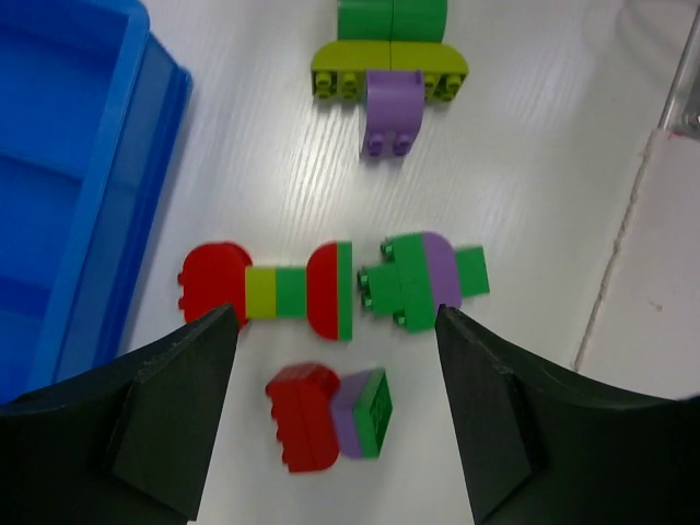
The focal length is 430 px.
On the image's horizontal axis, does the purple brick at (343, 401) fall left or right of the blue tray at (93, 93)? Right
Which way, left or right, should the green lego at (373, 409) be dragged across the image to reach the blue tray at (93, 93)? Left
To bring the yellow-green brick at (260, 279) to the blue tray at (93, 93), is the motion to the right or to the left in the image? Left
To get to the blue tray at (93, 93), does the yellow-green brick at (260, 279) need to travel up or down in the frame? Up
